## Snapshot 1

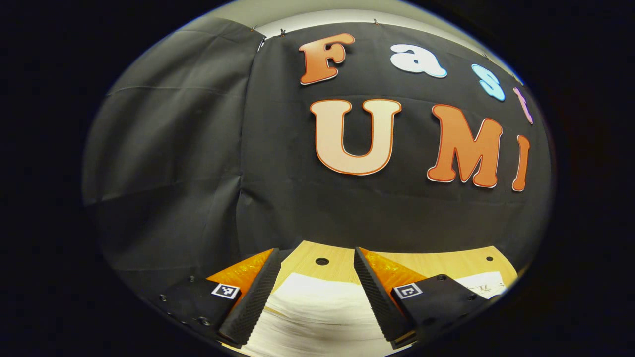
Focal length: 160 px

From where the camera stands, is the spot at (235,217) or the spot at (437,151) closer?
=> the spot at (437,151)
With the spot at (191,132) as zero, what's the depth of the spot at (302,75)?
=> ~116 mm
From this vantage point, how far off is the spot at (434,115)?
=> ~409 mm
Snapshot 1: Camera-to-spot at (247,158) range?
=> ~623 mm
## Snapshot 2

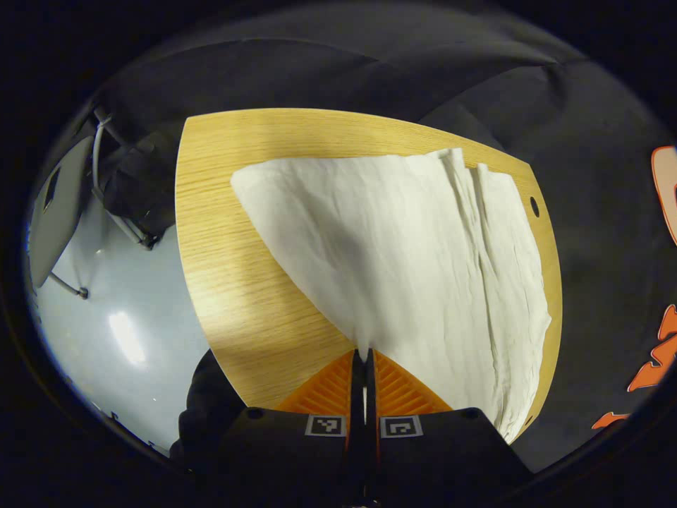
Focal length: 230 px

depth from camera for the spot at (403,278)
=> ~175 mm
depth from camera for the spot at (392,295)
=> ~169 mm
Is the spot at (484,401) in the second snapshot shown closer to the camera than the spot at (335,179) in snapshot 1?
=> yes
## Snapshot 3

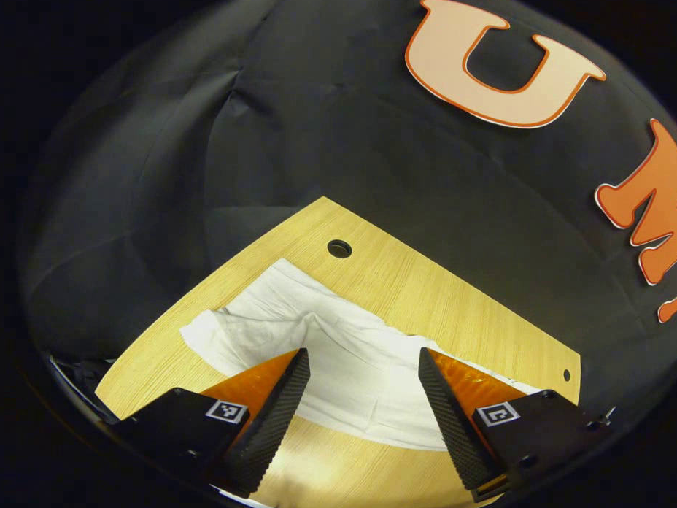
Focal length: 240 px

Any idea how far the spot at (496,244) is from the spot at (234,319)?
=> ~521 mm
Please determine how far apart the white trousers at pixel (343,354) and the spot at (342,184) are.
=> ~418 mm
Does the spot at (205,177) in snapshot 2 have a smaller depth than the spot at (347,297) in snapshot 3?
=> yes
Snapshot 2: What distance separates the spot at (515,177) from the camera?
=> ~330 mm
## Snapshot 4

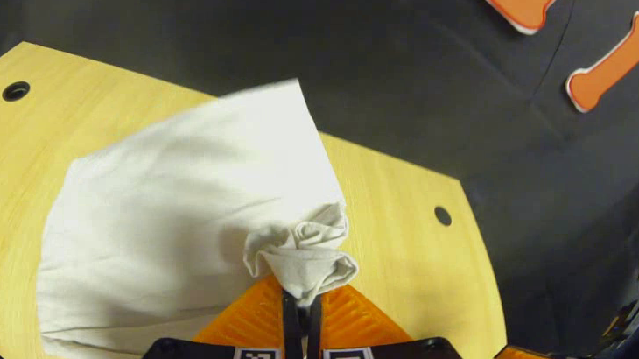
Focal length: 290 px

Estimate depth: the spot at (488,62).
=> ~338 mm
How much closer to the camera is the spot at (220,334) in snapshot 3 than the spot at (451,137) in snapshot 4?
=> 221 mm
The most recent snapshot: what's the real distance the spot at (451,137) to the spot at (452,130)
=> ~25 mm
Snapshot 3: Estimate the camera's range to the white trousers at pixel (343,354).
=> ~334 mm
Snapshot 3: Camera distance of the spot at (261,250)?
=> ~445 mm
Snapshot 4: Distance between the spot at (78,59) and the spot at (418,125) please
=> ~679 mm
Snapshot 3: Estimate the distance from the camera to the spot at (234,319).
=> ~322 mm
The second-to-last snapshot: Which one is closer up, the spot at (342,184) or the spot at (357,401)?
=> the spot at (357,401)
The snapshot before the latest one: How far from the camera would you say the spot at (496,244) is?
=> ~412 mm
